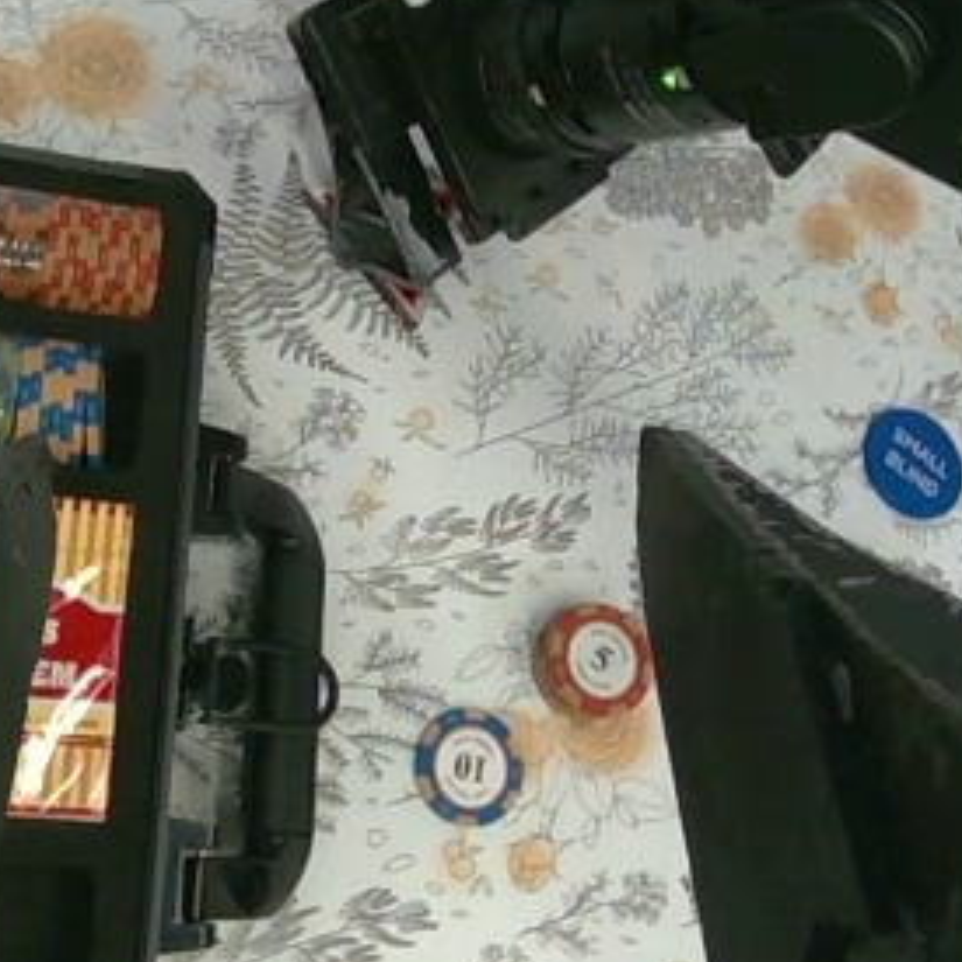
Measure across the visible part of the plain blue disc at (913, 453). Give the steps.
True span ≈ 5.0 cm
Edge pixels: (913, 407), (913, 519)
Apparent span = 519 − 407 = 112 px
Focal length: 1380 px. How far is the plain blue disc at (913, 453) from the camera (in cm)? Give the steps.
Distance = focal length × true span / apparent span = 1380 × 5.0 / 112 = 61.6 cm
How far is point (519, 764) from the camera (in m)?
0.485
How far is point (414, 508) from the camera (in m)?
0.513
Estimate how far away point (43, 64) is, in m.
0.533
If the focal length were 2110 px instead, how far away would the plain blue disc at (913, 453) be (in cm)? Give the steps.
Distance = focal length × true span / apparent span = 2110 × 5.0 / 112 = 94.2 cm
